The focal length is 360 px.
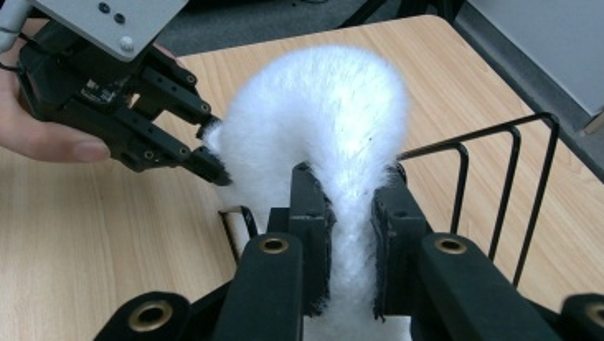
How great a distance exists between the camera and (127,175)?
0.331 m

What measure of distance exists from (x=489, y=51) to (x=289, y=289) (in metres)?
1.677

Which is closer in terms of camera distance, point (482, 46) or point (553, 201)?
point (553, 201)

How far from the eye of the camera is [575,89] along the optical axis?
4.026 feet

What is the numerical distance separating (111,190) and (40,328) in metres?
0.115

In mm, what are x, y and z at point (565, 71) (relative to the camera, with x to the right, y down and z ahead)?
(937, -352, 1238)

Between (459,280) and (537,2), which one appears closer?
(459,280)

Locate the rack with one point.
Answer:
(538, 191)

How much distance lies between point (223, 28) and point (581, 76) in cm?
128.6

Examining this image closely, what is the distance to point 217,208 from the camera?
0.321 meters

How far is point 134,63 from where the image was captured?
200 millimetres

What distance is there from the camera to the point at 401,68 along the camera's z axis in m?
0.447

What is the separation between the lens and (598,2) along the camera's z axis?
1076 millimetres

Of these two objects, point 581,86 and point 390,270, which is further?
point 581,86

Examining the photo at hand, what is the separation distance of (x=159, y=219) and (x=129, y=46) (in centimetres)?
19.1

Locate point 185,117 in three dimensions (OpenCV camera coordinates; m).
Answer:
(-0.078, -0.036, 0.243)

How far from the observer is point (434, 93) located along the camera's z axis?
0.429 meters

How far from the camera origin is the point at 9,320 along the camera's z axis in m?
0.257
